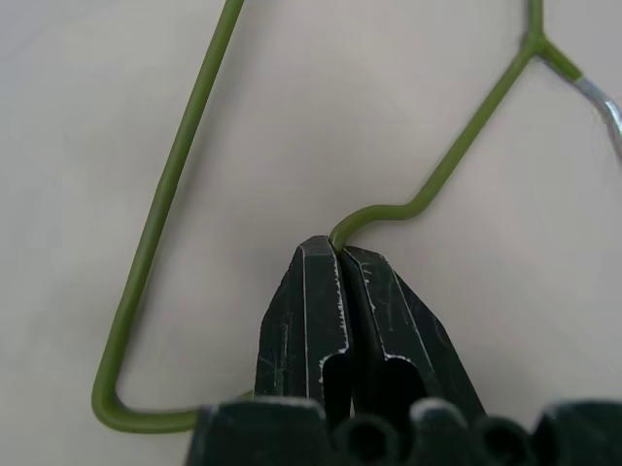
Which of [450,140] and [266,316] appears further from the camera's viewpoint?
[450,140]

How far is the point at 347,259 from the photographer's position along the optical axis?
82mm

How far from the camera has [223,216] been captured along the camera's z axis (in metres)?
0.104

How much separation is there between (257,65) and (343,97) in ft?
0.089

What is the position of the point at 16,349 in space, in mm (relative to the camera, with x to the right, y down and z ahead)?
(-69, 28, 88)

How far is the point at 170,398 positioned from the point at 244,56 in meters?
0.094

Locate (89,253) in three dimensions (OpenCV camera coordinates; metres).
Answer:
(-0.055, 0.006, 0.094)

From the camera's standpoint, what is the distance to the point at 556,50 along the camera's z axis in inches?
5.10

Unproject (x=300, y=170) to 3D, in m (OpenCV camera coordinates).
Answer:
(-0.003, -0.018, 0.110)

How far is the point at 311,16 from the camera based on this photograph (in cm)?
11.6

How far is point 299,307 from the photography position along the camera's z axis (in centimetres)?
6.6

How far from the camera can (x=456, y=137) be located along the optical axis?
0.117 metres

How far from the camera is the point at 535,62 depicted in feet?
0.423

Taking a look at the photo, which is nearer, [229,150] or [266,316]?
[266,316]

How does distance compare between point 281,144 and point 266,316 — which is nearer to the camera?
point 266,316

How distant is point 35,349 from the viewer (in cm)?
8.9

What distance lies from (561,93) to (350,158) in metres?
0.080

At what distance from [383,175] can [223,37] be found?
0.199ft

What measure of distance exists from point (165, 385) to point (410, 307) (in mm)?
64

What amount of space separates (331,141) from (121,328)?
75 millimetres

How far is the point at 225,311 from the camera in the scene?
100mm
